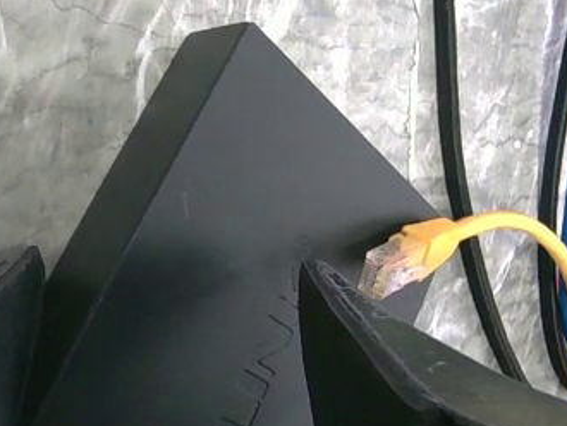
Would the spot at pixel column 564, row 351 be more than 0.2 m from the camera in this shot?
Yep
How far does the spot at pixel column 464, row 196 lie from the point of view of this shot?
Around 0.254 m
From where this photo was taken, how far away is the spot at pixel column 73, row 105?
Around 0.151 m
